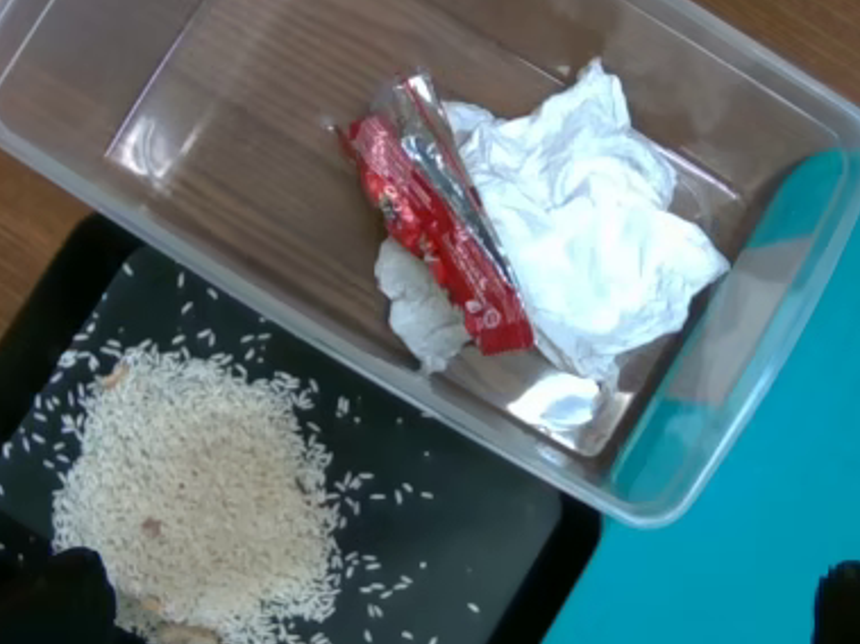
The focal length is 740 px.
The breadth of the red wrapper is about 4.0 centimeters.
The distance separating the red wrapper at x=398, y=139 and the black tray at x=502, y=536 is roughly 19.5 centimeters.
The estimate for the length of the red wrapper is 12.4 centimeters.
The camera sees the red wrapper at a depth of 32.3 centimeters.
